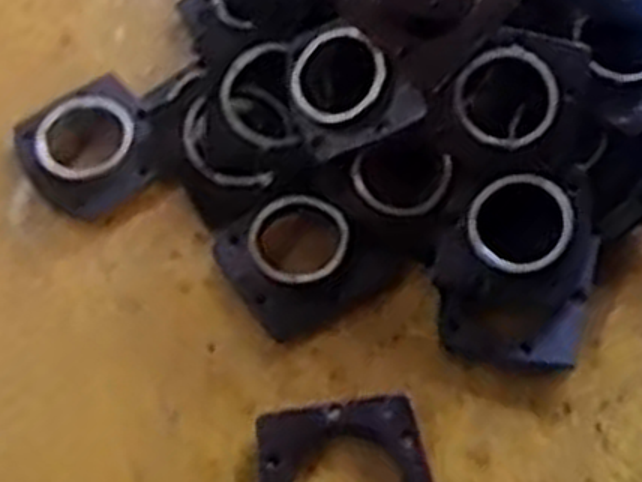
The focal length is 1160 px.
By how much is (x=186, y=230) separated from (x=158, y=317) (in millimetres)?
104

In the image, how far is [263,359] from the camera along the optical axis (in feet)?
3.807

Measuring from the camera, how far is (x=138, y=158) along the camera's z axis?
1.288 metres

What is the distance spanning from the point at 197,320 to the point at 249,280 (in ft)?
0.222

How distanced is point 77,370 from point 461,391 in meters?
0.388

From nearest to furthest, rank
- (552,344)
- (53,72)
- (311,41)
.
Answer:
(552,344) < (311,41) < (53,72)

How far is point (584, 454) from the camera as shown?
3.510 feet

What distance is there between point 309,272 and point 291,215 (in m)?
0.081

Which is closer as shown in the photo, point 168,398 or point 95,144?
point 168,398

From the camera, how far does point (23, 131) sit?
4.328ft

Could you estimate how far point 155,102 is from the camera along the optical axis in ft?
4.326

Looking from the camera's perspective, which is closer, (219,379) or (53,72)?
(219,379)

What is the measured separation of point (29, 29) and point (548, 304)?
2.401 ft

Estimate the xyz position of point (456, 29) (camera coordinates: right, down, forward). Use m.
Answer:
(0.136, -0.212, 1.159)

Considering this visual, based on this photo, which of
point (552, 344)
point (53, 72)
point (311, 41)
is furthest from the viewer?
point (53, 72)

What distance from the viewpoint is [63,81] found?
1419mm

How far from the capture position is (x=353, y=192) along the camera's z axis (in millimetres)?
1191

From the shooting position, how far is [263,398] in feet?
3.729

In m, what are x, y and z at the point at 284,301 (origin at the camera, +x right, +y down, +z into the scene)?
(-0.037, 0.061, 1.190)

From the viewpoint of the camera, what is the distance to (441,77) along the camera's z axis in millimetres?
1163

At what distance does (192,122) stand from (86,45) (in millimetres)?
234

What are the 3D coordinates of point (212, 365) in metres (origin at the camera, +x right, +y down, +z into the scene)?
(-0.107, 0.124, 1.159)
